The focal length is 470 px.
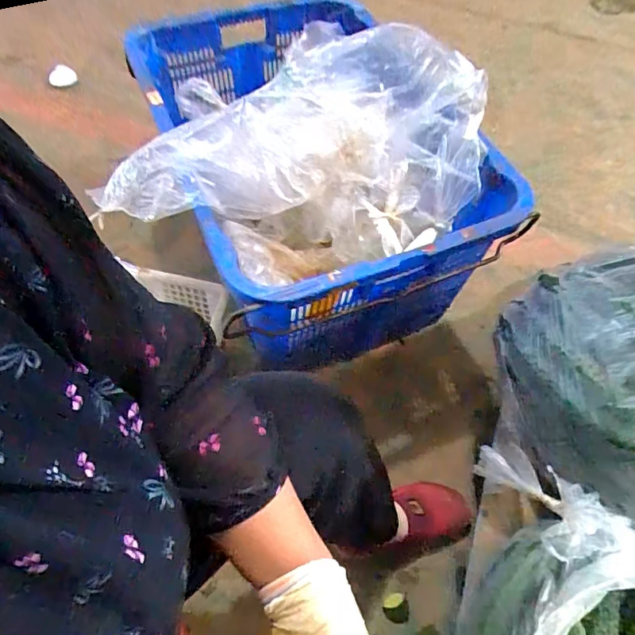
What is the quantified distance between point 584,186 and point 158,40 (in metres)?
1.04

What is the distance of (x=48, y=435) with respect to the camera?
20.4 cm

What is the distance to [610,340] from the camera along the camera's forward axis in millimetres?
520

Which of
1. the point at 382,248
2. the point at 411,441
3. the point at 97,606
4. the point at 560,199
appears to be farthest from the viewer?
the point at 560,199

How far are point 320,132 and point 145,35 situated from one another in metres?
0.40

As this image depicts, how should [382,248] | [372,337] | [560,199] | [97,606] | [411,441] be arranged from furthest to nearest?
1. [560,199]
2. [411,441]
3. [372,337]
4. [382,248]
5. [97,606]

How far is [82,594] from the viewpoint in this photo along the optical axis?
0.20m

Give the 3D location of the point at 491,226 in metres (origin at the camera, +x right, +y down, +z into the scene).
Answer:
(0.239, -0.124, 0.646)

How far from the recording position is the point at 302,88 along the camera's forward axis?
2.108 ft

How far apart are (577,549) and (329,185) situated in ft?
1.73

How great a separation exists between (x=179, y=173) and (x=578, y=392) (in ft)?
1.83

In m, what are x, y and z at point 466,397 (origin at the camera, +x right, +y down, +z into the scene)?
(0.284, 0.152, 0.899)

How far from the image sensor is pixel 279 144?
26.44 inches

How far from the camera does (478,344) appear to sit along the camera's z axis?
99.3 cm

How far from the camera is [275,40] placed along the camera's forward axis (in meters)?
0.90

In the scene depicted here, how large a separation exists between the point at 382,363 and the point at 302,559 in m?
0.63

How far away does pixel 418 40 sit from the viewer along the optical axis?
626 mm

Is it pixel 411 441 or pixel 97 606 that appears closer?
pixel 97 606

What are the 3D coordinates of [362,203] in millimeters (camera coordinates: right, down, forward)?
(67, -169, 700)

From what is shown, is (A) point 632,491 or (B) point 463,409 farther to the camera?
(B) point 463,409

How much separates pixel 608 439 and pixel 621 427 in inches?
0.70

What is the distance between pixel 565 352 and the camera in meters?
0.56

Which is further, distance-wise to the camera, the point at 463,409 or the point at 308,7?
the point at 463,409
